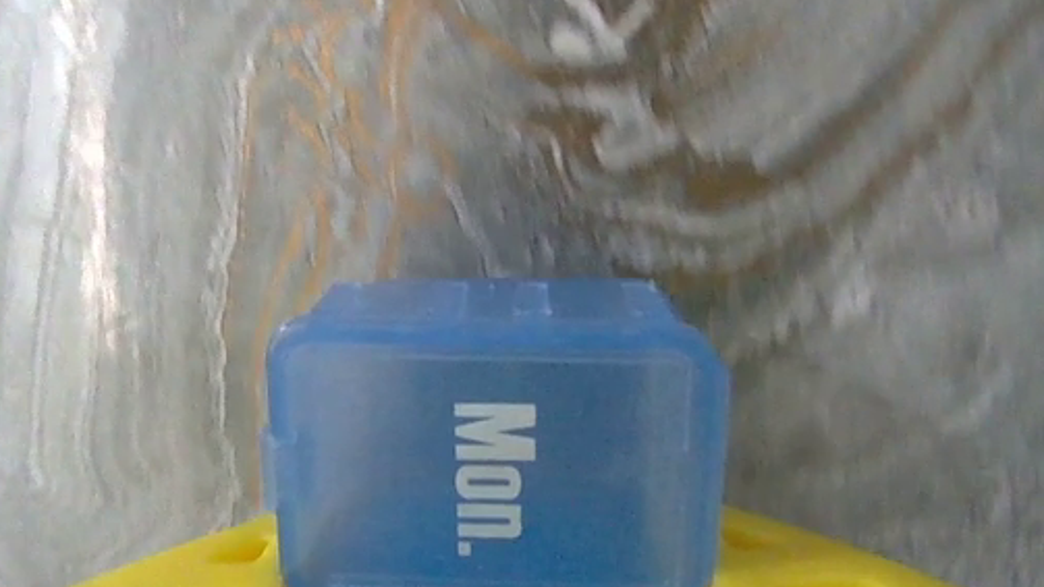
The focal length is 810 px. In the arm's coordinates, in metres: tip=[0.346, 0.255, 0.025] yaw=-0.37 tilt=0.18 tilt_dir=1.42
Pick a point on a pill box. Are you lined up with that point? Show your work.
Pill box: pixel (495, 446)
Spot straight below the gripper: (483, 535)
Error right in the picture ~ 0.001 m
Error up in the picture ~ 0.024 m
Picture right, in the arm's axes = (cos(yaw), sin(yaw)) = (cos(-0.37), sin(-0.37)) = (0.932, -0.362)
Picture up, in the arm's axes = (-sin(yaw), cos(yaw)) = (0.362, 0.932)
Move = error right * picture right + error up * picture up = 0.001 * (0.932, -0.362) + 0.024 * (0.362, 0.932) = (0.010, 0.022) m
Goal = tip + move = (0.346, 0.255) + (0.010, 0.022) = (0.356, 0.277) m
Distance to move = sqrt(0.010**2 + 0.022**2) = 0.024 m
Lined up (within 0.02 m)? 0.024 >= 0.02, so no
